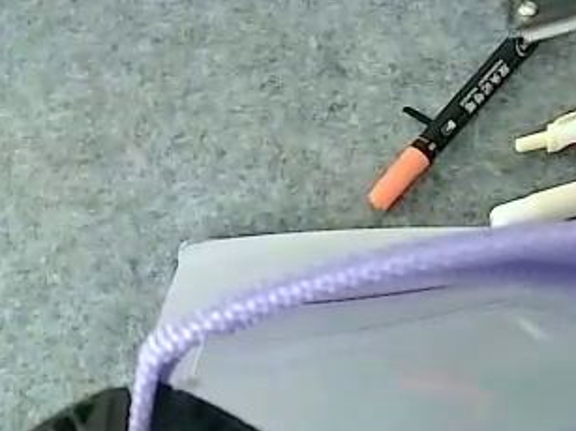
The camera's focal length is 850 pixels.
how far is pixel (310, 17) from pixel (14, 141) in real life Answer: About 4.4 inches
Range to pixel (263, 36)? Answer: About 11.7 inches
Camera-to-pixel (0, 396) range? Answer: About 10.9 inches
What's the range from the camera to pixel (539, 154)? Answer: About 11.5 inches
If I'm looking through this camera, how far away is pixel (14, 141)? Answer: About 11.4 inches
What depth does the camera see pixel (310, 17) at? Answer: About 11.8 inches
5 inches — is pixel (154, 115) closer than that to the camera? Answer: Nope
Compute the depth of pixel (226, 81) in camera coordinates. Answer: About 11.6 inches
